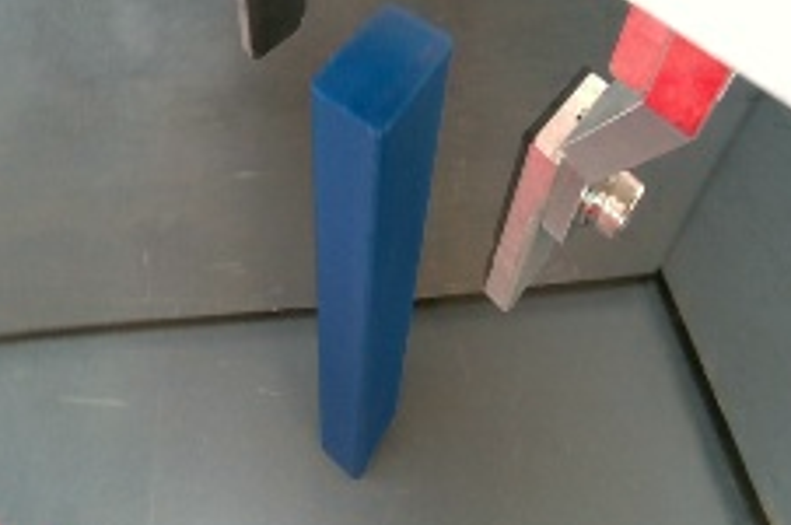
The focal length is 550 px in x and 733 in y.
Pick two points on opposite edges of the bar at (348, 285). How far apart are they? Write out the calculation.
True size ≈ 14.2 cm
Opposite edges: (325, 444), (390, 12)
Apparent size = √((390 − 325)² + (444 − 12)²) = 437 px
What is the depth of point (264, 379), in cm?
25.7
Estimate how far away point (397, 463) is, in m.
0.239
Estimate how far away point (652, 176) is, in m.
0.269
